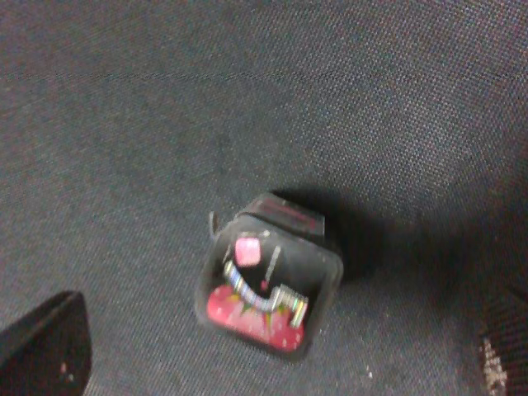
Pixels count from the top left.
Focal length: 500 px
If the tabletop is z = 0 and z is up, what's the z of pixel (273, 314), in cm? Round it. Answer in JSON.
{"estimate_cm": 8}
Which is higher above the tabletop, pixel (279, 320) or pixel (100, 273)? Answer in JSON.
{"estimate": "pixel (279, 320)"}
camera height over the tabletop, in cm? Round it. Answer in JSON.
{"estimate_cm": 26}
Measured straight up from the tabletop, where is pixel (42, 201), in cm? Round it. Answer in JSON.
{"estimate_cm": 0}
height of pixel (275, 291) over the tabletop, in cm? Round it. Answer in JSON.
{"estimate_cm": 8}
